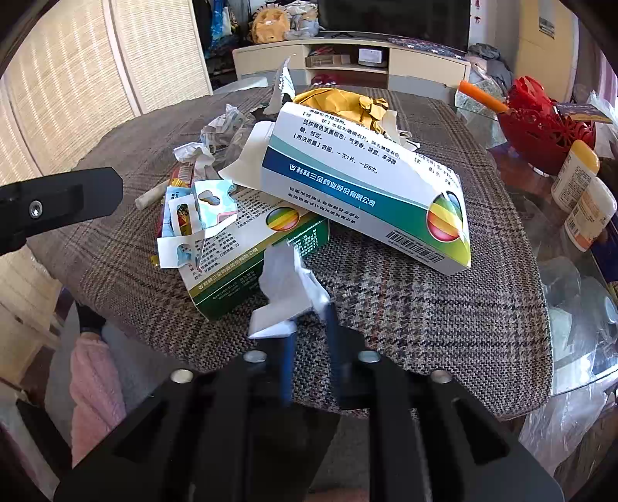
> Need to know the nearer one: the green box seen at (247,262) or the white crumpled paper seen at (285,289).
the white crumpled paper
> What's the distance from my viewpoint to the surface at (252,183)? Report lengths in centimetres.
13.3 cm
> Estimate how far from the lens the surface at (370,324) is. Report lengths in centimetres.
12.6 cm
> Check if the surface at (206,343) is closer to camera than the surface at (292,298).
no
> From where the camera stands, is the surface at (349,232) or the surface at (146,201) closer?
the surface at (349,232)
